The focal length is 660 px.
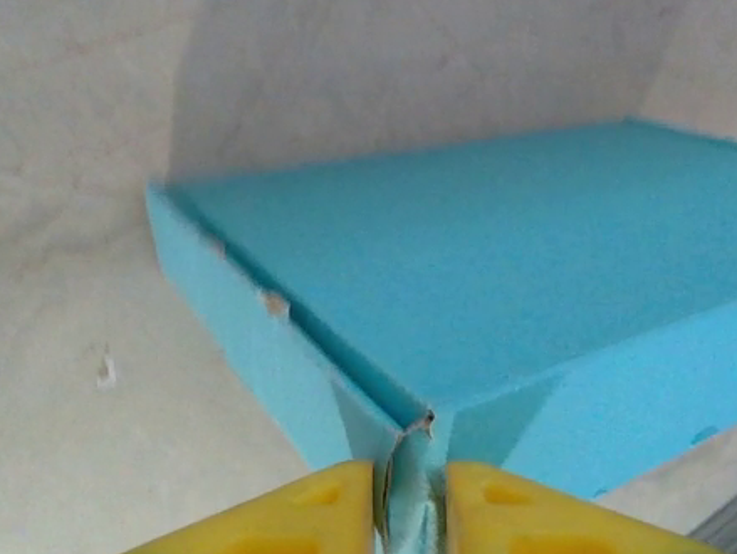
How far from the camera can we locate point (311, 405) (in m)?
0.114

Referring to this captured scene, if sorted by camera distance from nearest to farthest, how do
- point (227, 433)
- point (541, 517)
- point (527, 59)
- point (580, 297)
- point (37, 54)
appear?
point (541, 517) < point (580, 297) < point (37, 54) < point (227, 433) < point (527, 59)

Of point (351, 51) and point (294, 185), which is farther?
point (351, 51)

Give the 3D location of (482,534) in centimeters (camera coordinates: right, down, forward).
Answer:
(1.2, 2.7, 7.0)

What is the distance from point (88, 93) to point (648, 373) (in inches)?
6.54

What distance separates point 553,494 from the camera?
7.8 cm

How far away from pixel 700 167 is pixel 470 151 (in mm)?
76

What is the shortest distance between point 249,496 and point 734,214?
0.163 meters

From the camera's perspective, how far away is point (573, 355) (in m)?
0.102

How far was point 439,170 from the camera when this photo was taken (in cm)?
20.2

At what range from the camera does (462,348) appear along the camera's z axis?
103mm

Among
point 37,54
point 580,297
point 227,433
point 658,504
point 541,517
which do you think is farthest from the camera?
point 658,504

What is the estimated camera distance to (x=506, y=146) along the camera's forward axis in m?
0.239

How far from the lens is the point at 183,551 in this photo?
6.9cm

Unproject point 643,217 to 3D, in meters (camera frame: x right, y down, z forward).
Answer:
(0.069, -0.015, 0.161)

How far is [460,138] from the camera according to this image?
0.252m

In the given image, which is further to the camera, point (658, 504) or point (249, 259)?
point (658, 504)

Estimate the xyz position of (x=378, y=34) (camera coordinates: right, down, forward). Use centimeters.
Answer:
(0.4, -8.8, 23.5)

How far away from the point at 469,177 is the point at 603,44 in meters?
0.143

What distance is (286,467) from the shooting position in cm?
21.7

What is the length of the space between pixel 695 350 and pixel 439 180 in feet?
0.307

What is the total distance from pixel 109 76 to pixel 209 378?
0.094 m

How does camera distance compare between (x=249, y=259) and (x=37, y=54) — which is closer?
(x=249, y=259)
